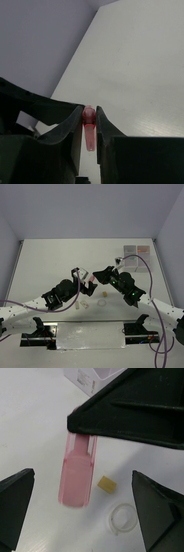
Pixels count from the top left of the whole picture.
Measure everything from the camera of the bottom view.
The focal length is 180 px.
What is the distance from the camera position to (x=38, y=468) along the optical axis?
14.28 inches

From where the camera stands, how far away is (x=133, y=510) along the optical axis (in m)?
0.342

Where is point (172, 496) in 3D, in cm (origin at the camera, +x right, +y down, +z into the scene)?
(4.0, 1.8, 9.1)

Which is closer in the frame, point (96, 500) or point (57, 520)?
point (57, 520)

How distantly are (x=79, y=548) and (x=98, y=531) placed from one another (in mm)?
42

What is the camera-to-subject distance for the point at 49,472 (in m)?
0.362

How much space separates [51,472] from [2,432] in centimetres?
14.7

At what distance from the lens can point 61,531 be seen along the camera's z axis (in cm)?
31.4

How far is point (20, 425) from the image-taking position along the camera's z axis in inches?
15.99

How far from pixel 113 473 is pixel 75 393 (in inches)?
9.51

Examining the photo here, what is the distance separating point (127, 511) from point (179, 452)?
0.658 feet

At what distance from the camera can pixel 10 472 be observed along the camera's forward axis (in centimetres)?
35.2

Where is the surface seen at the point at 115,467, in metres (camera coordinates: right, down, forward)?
(0.050, 0.017, 0.387)

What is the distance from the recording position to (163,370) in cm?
11.1

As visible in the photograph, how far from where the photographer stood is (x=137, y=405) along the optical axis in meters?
0.116

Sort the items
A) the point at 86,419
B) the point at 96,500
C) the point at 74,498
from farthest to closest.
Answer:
the point at 96,500 → the point at 74,498 → the point at 86,419

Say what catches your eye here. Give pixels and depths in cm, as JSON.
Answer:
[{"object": "pink marker", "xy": [76, 476], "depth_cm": 14.8}]

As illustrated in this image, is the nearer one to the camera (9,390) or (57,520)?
(57,520)
